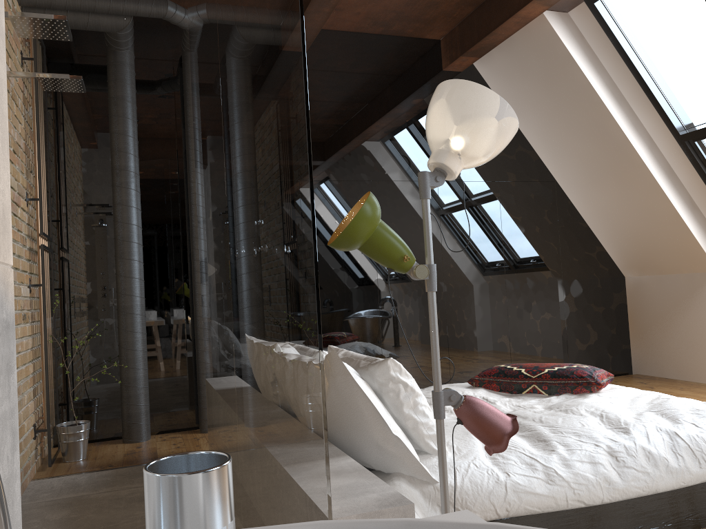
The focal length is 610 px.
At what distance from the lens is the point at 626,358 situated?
6.31 m

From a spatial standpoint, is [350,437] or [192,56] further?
[192,56]

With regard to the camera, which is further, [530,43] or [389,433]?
[530,43]

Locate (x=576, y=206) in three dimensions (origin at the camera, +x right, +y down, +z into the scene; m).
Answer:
(2.27, -0.58, 6.21)

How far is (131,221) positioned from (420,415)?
3.16 metres

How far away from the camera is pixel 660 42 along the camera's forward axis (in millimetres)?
4613

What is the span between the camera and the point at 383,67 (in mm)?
5612

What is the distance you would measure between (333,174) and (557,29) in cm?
218

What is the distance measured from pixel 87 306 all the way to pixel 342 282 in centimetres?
206

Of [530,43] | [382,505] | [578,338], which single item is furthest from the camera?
[578,338]

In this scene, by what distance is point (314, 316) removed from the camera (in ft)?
4.74

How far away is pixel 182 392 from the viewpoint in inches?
191

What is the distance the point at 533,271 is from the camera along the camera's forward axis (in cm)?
601

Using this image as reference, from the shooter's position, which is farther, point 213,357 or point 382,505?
point 213,357

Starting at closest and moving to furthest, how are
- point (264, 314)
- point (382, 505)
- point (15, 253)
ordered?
point (382, 505) < point (264, 314) < point (15, 253)

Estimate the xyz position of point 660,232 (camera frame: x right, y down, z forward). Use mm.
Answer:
(2792, -291, 5558)

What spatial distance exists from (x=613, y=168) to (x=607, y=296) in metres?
1.47

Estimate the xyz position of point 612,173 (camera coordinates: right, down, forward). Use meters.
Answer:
(2.34, -0.82, 5.51)

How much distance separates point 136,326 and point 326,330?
157 cm

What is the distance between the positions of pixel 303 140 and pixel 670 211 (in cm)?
478

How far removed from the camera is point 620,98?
16.7 feet

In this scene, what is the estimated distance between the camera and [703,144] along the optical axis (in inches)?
194

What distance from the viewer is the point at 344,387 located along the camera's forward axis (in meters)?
2.02
